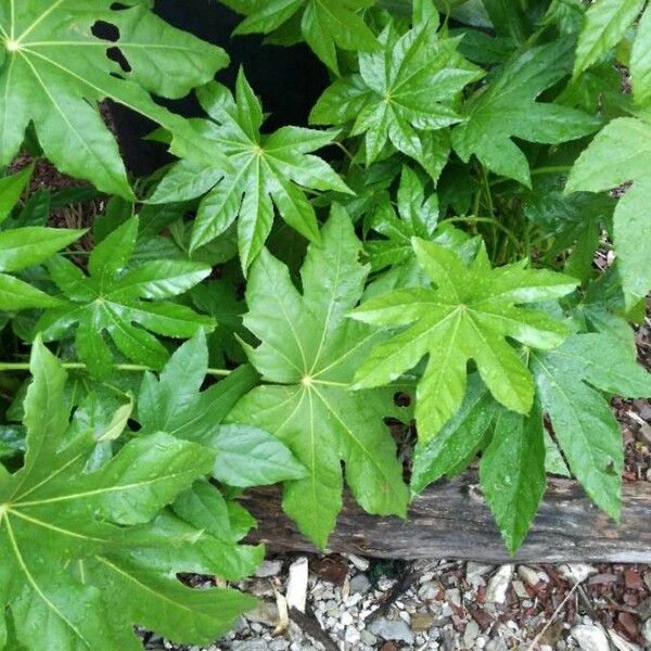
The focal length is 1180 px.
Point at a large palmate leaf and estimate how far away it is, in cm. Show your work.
Pixel: (320, 383)
Endpoints: (323, 546), (333, 211)
Span in the image = √((333 − 323)² + (546 − 211)²) = 335 px
True span ≈ 25.3 cm
Depth = focal length × true span ÷ span in the image = 1180 × 25.3 ÷ 335 = 89.1 cm
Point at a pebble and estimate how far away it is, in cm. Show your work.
Pixel: (392, 630)
Endpoints: (371, 624), (415, 637)
Span in the image = √((415 − 371)² + (637 − 624)²) = 46 px
True span ≈ 4.1 cm
Depth = focal length × true span ÷ span in the image = 1180 × 4.1 ÷ 46 = 105.2 cm
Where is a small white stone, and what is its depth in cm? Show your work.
Pixel: (297, 584)
Endpoints: (296, 609), (301, 557)
Span in the image = √((301 − 296)² + (609 − 557)²) = 52 px
True span ≈ 4.8 cm
Depth = focal length × true span ÷ span in the image = 1180 × 4.8 ÷ 52 = 108.9 cm
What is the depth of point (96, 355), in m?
0.870
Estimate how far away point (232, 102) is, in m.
0.900
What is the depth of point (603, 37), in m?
0.811
